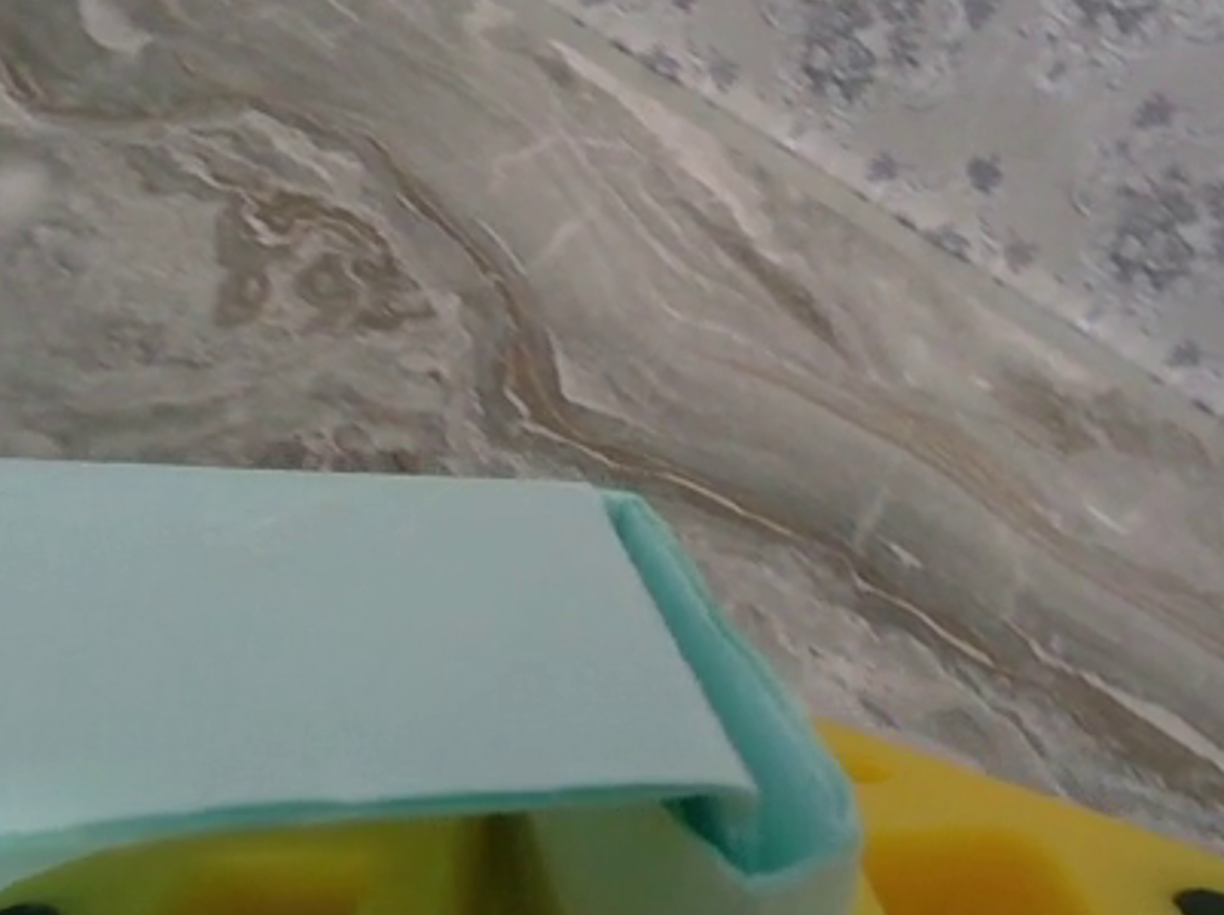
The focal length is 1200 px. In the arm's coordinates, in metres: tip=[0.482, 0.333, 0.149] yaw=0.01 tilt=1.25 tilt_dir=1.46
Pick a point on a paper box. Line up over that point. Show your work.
Paper box: at (138, 629)
Going straight down, the gripper lands at: (612, 772)
Offset right in the image ≈ -0.036 m
Offset up in the image ≈ -0.002 m
Image right, in the arm's axes = (cos(yaw), sin(yaw)) = (cos(0.01), sin(0.01)) = (1.000, 0.010)
Image up, in the arm's axes = (-sin(yaw), cos(yaw)) = (-0.010, 1.000)
Move = offset right · image right + offset up · image up = -0.036 · (1.000, 0.010) + (-0.002) · (-0.010, 1.000) = (-0.036, -0.002) m
Target = tip + move = (0.482, 0.333) + (-0.036, -0.002) = (0.446, 0.331) m
Length of the move = √((-0.036)² + (-0.002)²) = 0.036 m
Lined up before the move (within 0.02 m)? 0.036 ≥ 0.02, so no
